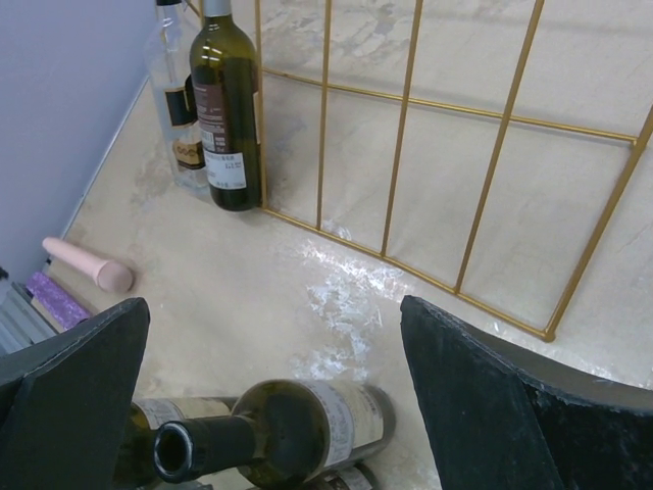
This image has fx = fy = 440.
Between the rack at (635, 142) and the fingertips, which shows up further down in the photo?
the fingertips
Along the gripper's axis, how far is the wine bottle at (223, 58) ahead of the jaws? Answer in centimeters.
about 37.7 cm
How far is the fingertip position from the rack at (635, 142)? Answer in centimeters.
about 43.6 cm
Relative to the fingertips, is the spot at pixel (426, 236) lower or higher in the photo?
higher
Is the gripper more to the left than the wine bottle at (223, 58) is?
nope
